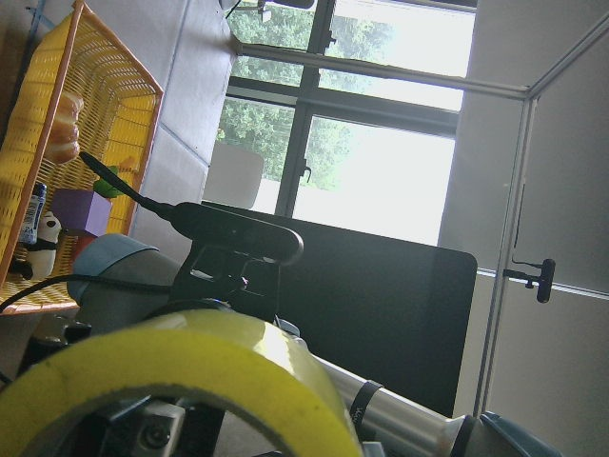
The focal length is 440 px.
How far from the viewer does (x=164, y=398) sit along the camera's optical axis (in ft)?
0.52

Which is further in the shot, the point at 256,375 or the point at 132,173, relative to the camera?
the point at 132,173

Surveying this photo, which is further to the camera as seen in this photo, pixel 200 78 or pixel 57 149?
pixel 200 78

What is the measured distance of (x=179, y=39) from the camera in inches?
39.31

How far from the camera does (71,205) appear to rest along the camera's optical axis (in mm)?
656

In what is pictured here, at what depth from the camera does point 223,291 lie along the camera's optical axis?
334 mm

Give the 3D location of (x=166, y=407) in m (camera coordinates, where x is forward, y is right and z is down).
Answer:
(0.162, -0.050, 0.064)

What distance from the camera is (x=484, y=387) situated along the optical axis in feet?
4.00

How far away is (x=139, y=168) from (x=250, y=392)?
2.496 ft

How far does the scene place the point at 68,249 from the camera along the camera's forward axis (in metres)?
0.72

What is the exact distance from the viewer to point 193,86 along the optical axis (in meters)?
1.14

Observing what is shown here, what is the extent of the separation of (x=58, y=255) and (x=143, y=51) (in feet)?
1.39

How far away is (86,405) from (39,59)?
23.12 inches

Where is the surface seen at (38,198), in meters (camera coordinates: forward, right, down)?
(0.564, -0.340, -0.042)

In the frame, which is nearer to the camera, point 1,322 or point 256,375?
point 256,375

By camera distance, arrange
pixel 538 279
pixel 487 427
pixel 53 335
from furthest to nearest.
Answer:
1. pixel 538 279
2. pixel 487 427
3. pixel 53 335

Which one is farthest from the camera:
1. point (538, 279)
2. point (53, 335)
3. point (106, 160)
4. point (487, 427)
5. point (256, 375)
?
point (538, 279)

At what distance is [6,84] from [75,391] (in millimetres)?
578

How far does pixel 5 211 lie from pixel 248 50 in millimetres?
988

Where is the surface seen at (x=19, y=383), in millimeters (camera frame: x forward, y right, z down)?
(115, -75, 40)

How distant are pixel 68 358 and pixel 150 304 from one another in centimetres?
28.5

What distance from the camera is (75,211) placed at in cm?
65.4

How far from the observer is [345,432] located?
0.12 metres
